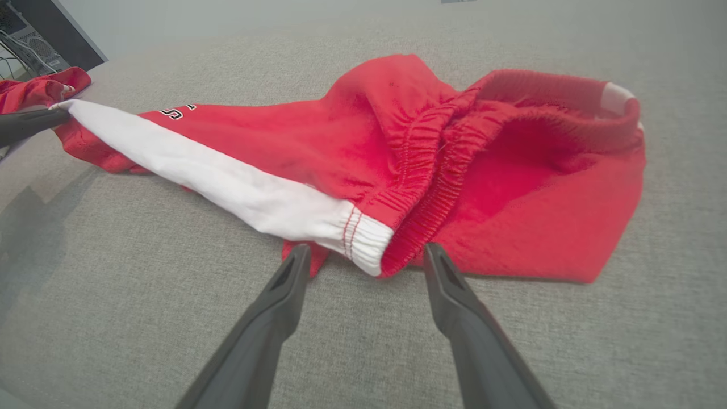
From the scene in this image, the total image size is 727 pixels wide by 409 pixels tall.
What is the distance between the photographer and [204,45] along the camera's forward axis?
0.39 meters

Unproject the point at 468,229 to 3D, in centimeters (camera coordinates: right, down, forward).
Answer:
(5.0, 0.1, 13.3)

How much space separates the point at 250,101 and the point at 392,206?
0.21 m

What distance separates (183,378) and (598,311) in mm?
202

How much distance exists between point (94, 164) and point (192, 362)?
0.680ft

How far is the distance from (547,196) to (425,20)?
0.853 ft

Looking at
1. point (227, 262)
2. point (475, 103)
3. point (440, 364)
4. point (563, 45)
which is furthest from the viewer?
point (563, 45)

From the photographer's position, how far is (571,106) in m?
0.15

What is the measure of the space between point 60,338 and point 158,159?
0.14 metres

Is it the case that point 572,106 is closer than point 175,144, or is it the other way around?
point 572,106

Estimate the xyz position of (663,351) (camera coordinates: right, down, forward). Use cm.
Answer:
(12.1, 5.0, 10.6)

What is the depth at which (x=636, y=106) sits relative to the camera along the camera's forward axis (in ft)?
0.42

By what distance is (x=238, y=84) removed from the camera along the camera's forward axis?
0.905 ft

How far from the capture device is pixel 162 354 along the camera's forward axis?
0.15 m

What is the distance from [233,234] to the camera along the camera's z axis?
17.6 cm

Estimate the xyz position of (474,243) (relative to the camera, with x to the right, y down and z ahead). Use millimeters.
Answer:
(52, 7, 131)

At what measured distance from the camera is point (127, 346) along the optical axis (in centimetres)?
16.1

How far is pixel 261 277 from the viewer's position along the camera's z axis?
0.523ft

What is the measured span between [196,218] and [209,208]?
0.01 m

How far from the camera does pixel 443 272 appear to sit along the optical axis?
0.09 meters

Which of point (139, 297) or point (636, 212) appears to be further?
point (139, 297)

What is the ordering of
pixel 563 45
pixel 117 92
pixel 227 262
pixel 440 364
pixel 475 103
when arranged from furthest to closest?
pixel 117 92 → pixel 563 45 → pixel 227 262 → pixel 475 103 → pixel 440 364

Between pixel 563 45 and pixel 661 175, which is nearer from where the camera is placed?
pixel 661 175
